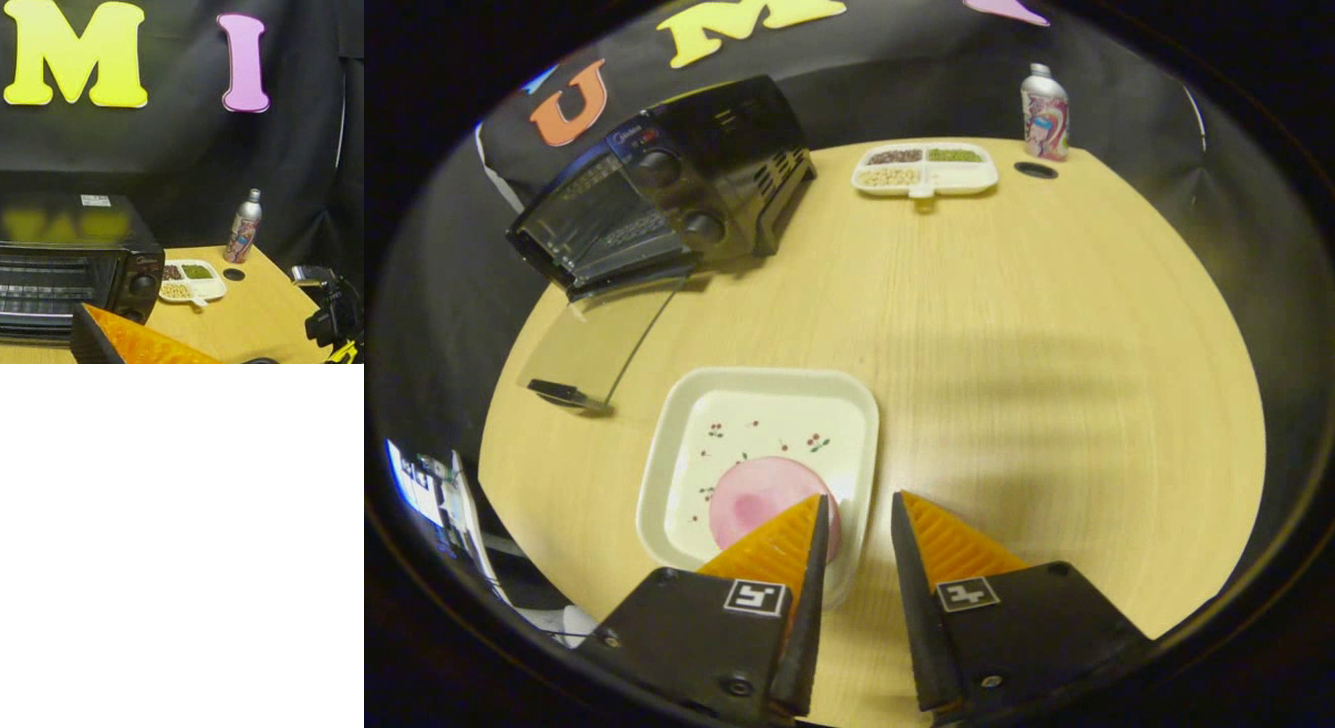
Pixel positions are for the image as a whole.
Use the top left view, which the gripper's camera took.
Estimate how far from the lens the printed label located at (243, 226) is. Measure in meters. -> 0.777
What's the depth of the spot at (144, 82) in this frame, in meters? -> 0.825
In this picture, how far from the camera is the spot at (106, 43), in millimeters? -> 765
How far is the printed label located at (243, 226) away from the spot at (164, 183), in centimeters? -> 23.7
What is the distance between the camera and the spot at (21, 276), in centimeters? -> 52.4
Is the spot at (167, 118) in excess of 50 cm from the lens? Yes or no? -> Yes.
